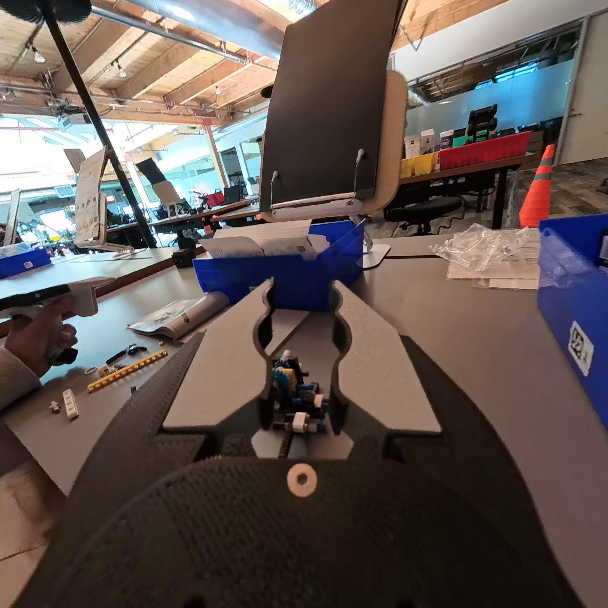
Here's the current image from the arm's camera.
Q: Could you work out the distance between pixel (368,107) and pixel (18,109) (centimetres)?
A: About 723.3cm
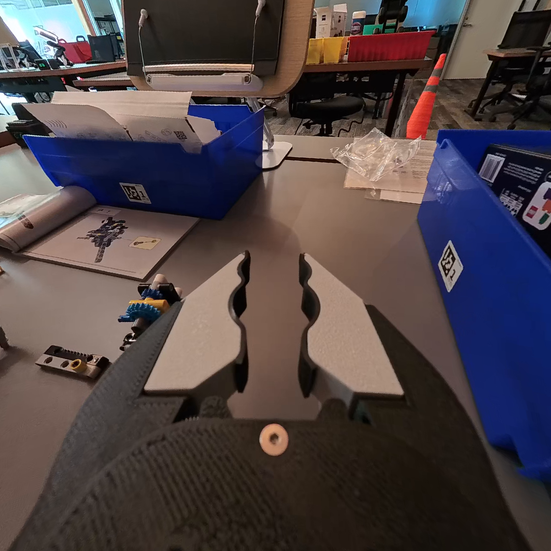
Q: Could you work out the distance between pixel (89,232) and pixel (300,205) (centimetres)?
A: About 29.8cm
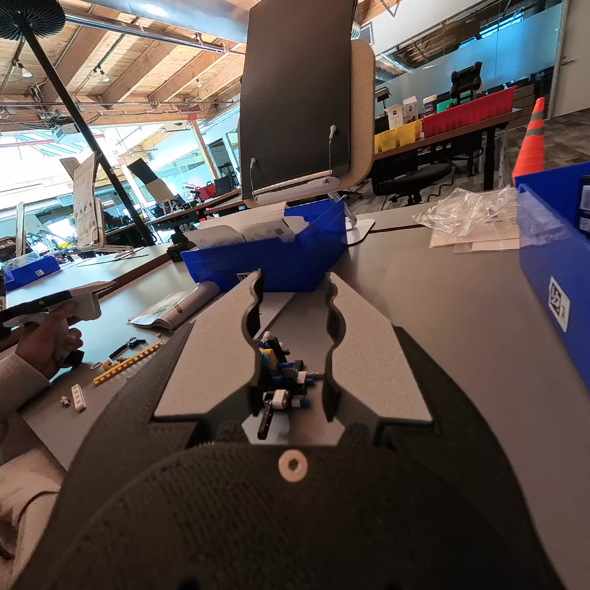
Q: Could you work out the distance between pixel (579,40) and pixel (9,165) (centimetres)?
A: About 1039.0cm
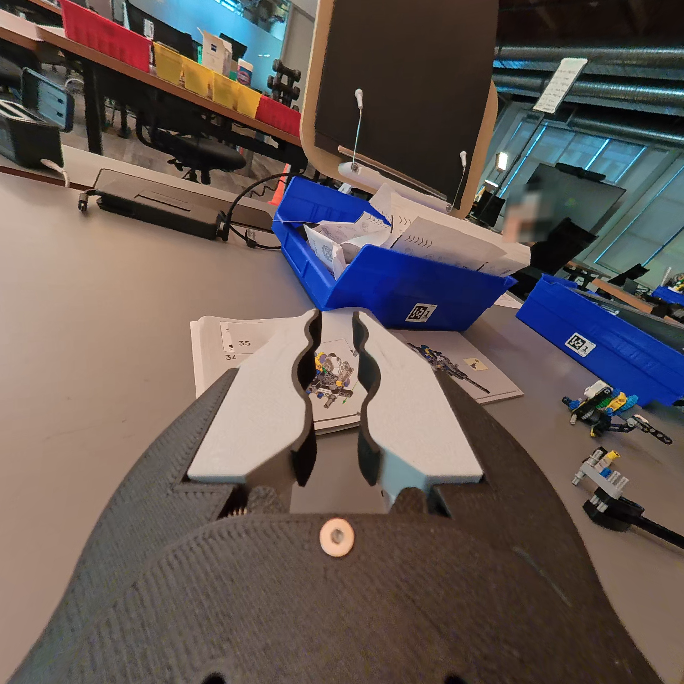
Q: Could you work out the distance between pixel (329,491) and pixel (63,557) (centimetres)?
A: About 12.1cm
